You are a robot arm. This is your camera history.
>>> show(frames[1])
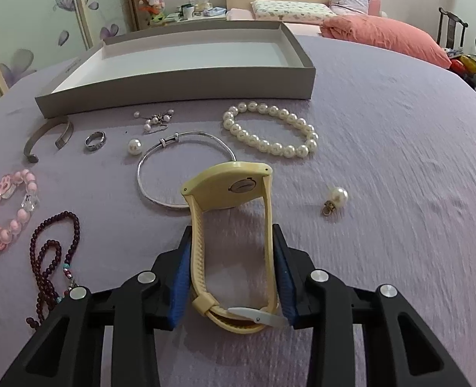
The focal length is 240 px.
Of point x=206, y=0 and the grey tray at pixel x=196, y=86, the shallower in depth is the grey tray at pixel x=196, y=86.
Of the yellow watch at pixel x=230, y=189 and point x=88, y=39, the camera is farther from point x=88, y=39.
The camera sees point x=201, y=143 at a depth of 17.8 cm.
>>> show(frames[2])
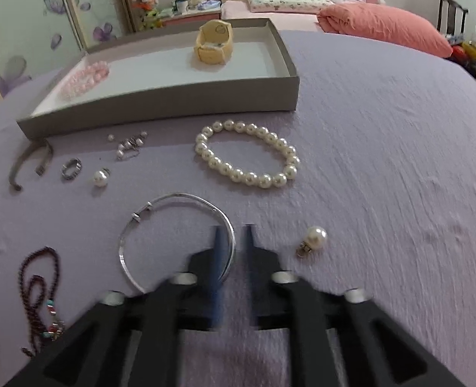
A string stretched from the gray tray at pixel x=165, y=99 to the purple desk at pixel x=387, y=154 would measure 19.0 cm.
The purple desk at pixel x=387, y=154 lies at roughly 16.4 cm from the camera.
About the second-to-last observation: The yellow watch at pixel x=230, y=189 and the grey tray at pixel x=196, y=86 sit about 12.9 cm from each other.
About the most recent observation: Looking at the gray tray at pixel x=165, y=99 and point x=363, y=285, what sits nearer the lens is point x=363, y=285.
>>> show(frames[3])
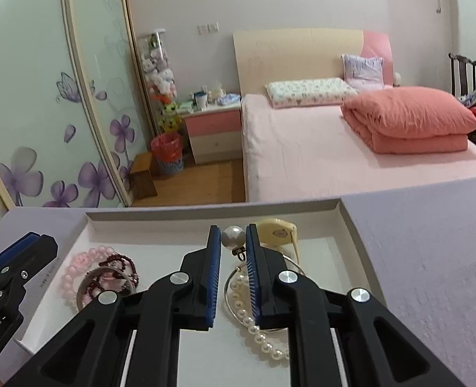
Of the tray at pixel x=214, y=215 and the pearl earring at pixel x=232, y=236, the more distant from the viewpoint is the tray.
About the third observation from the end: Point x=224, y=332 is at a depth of 10.1 cm.
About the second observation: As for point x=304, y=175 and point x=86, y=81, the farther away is point x=86, y=81.
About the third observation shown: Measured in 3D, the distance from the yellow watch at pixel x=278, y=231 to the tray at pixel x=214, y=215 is 7.9 cm.
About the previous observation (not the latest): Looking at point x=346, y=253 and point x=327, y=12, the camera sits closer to point x=346, y=253.
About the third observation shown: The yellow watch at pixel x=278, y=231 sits 21.8 cm from the camera.
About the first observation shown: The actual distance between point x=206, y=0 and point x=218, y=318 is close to 218.1 cm.
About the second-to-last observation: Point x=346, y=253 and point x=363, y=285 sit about 2.3 cm from each other.
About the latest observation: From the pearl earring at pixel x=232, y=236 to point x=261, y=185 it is 76.1 cm.
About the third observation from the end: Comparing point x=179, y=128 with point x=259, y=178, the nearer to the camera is point x=259, y=178.
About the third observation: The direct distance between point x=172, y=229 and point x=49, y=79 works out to 121.0 cm.
